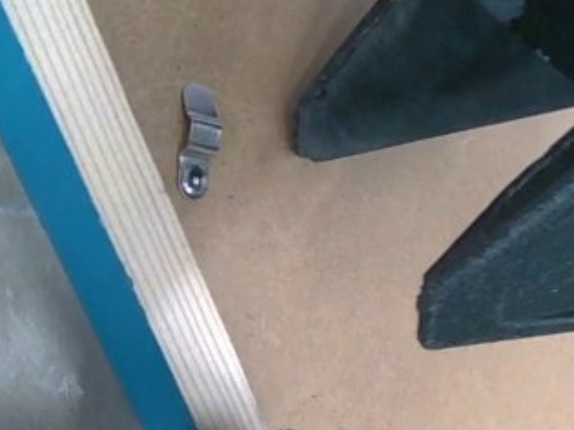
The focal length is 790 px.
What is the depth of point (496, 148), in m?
0.242
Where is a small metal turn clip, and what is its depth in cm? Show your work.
Location: (197, 144)
Edges: (196, 199), (204, 86)
Apparent size = √((204 − 196)² + (199 − 86)²) = 113 px
True size ≈ 2.3 cm
Depth = focal length × true size / apparent size = 790 × 2.3 / 113 = 16.1 cm
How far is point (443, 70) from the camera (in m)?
0.166
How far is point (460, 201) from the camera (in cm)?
22.9
